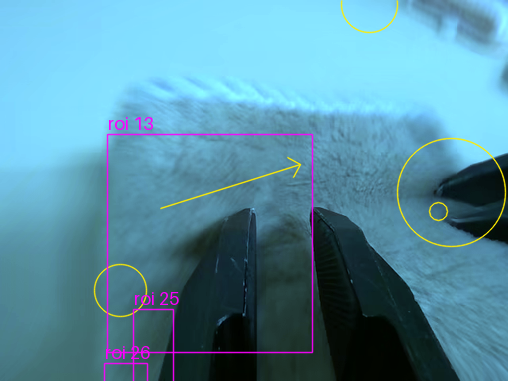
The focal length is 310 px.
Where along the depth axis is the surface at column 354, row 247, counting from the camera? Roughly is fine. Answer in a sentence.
It's roughly 72 mm from the lens.
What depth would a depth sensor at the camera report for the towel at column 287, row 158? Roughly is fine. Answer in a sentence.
The camera is 114 mm from the towel at column 287, row 158.
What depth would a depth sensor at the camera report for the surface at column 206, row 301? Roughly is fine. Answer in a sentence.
That's 61 mm.
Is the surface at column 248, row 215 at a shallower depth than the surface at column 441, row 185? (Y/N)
Y
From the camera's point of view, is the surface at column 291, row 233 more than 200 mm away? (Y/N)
N
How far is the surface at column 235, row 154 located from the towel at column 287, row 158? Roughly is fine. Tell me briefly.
roughly 20 mm
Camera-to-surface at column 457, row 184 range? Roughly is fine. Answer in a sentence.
I'd say 124 mm.
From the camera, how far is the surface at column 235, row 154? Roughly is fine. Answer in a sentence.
The depth is 106 mm.
